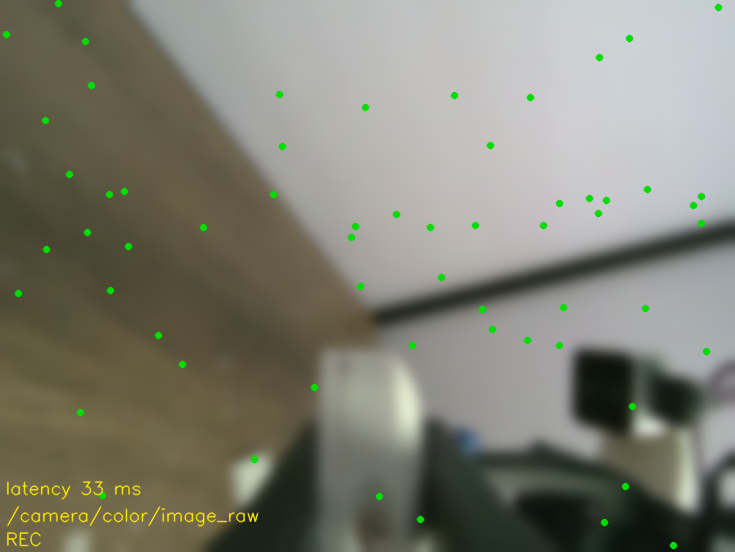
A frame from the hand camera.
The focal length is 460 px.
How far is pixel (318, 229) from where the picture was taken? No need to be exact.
31 inches
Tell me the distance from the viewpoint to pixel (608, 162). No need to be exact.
28 inches
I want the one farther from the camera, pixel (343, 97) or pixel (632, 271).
pixel (632, 271)
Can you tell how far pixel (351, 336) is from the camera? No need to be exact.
32 inches
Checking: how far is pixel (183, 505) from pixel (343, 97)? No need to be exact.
19 inches
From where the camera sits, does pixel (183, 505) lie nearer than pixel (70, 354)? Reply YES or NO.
NO
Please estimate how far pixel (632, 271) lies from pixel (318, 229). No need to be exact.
25 inches
